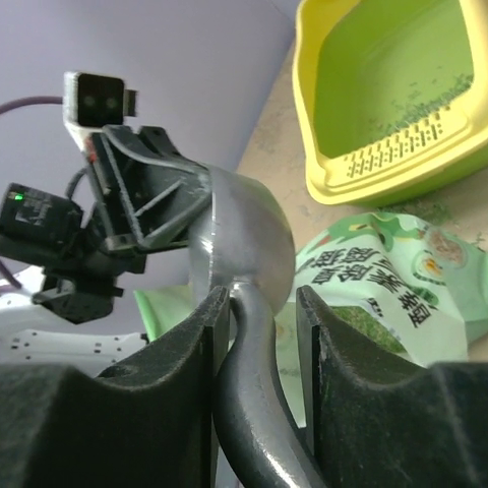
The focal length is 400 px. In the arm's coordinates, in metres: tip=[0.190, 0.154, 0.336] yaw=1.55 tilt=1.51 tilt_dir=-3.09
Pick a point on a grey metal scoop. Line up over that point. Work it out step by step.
Grey metal scoop: pixel (242, 251)
Spot straight below the gripper: (262, 291)
Gap right in the picture ≈ -0.032 m
Gap up in the picture ≈ 0.040 m
Picture right, in the arm's axes = (cos(yaw), sin(yaw)) = (cos(1.55), sin(1.55)) = (0.021, 1.000)
Picture up, in the arm's axes = (-sin(yaw), cos(yaw)) = (-1.000, 0.021)
Move = gap right × picture right + gap up × picture up = -0.032 × (0.021, 1.000) + 0.040 × (-1.000, 0.021) = (-0.041, -0.031) m
Goal = tip + move = (0.190, 0.154) + (-0.041, -0.031) = (0.149, 0.123) m
Distance to move = √((-0.041)² + (-0.031)²) = 0.051 m
Lined up before the move (within 0.02 m)? 0.051 ≥ 0.02, so no
